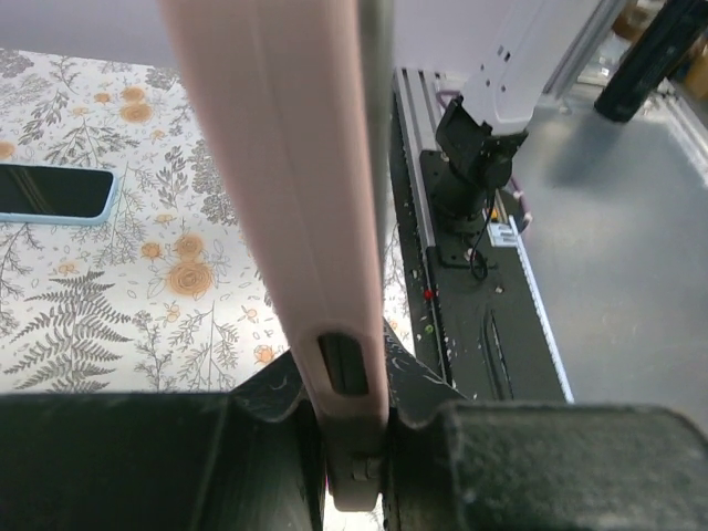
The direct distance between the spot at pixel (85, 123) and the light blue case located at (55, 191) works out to 13.1 cm.
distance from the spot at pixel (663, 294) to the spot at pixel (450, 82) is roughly 46.9 cm
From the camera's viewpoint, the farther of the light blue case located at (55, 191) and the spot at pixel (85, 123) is the spot at pixel (85, 123).
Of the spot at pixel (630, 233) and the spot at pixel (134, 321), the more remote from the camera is the spot at pixel (630, 233).
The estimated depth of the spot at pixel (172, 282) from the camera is 44.5 cm.
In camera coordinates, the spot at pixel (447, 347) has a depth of 45.4 cm.
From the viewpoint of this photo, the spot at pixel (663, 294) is 54.6 cm away.
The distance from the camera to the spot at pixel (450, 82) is 74.5 cm.
